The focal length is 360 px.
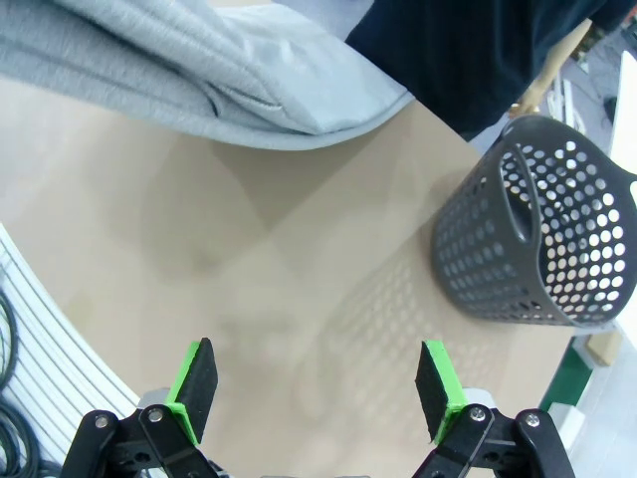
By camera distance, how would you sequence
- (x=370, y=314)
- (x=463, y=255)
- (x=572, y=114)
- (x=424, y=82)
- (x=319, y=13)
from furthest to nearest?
(x=572, y=114) → (x=319, y=13) → (x=424, y=82) → (x=370, y=314) → (x=463, y=255)

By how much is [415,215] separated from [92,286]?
1.474 ft

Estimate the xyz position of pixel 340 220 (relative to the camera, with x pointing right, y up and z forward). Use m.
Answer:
(0.029, 0.036, 0.479)

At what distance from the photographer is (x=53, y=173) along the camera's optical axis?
415 millimetres

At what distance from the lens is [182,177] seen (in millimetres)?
451

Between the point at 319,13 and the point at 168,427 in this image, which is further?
the point at 319,13

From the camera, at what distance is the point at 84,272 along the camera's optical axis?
39.7cm

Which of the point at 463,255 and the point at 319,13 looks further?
the point at 319,13

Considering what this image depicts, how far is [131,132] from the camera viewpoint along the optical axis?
1.482ft

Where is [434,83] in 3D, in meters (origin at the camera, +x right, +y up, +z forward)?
(0.189, 0.270, 0.530)

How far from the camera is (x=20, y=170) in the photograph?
404 mm

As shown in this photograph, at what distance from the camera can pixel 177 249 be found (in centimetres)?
42.9

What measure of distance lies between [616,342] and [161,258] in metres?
1.787

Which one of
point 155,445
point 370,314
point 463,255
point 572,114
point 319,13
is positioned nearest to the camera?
point 155,445

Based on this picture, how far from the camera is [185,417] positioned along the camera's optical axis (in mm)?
93

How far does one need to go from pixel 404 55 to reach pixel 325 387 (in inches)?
19.93

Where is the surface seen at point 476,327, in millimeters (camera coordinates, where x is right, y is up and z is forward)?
(227, -114, 480)

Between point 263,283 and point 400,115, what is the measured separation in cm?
33.9

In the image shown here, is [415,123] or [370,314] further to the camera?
[415,123]

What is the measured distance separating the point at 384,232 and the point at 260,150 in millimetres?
204

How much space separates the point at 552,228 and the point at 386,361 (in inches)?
12.40

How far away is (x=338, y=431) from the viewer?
0.414 metres

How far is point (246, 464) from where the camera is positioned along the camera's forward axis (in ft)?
1.260
